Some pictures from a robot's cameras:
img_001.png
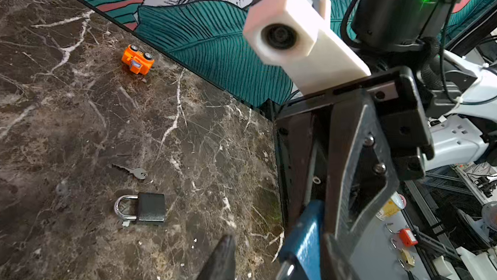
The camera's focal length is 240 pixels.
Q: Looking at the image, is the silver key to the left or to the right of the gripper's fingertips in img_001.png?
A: Left.
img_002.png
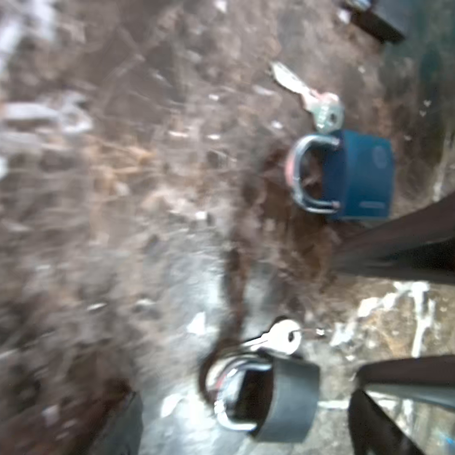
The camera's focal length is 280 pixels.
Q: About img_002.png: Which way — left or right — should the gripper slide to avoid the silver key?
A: Left.
